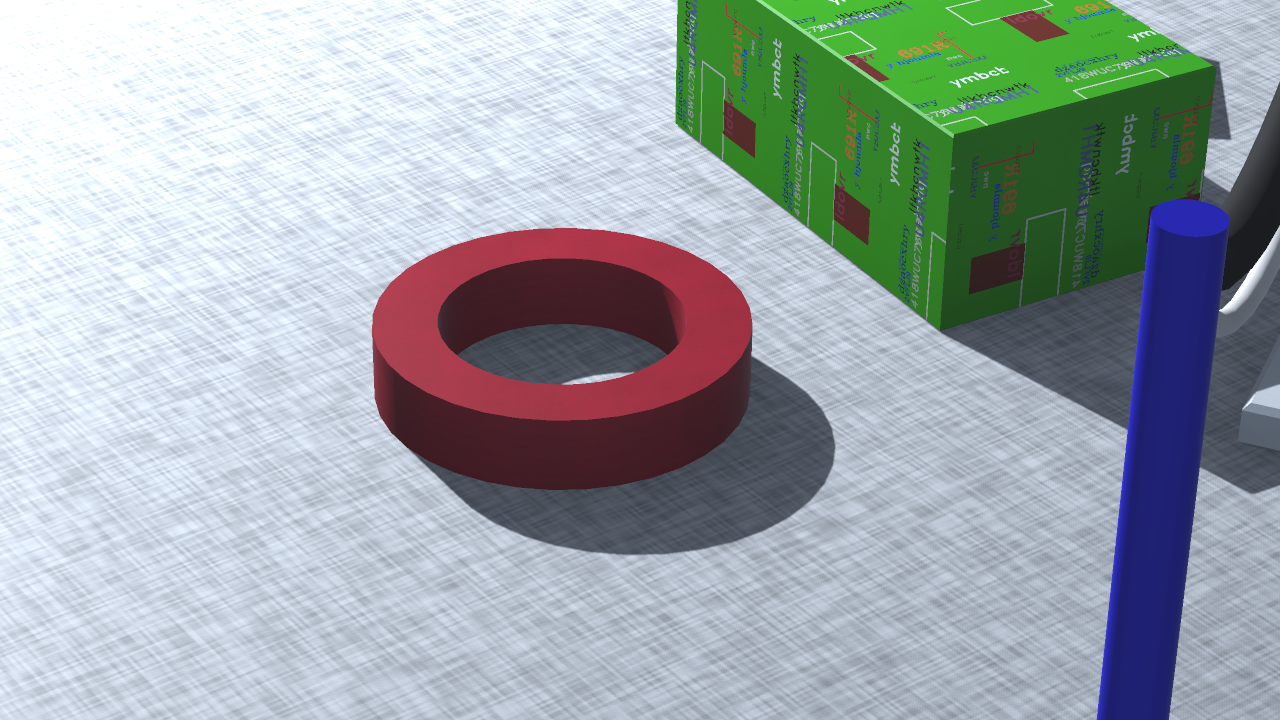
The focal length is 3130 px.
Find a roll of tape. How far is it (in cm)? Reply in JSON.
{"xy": [562, 418], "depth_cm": 90.5}
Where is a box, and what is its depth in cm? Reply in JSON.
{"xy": [953, 135], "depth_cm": 96.1}
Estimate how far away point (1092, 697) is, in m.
0.833
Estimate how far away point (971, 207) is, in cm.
97.8
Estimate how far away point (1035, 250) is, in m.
1.001
